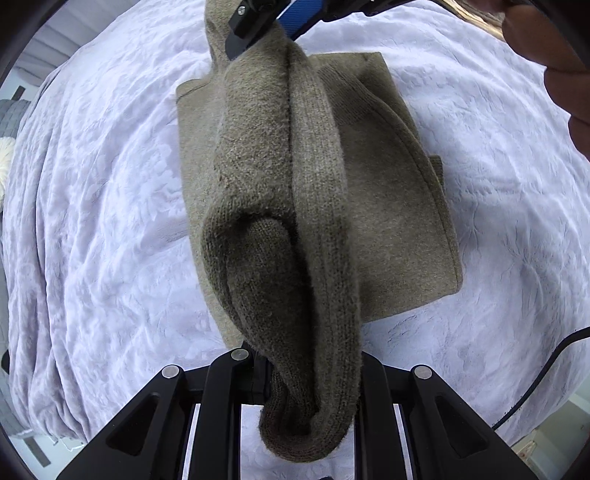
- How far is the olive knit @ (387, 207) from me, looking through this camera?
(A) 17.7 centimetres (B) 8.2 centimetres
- A
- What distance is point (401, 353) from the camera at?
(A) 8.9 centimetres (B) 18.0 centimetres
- B
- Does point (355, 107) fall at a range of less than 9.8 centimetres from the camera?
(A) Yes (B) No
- B
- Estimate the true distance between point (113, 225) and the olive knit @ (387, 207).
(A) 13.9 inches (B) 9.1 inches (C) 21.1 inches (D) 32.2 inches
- A
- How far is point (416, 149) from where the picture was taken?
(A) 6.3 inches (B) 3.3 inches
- A
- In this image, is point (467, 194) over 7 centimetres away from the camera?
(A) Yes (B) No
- A
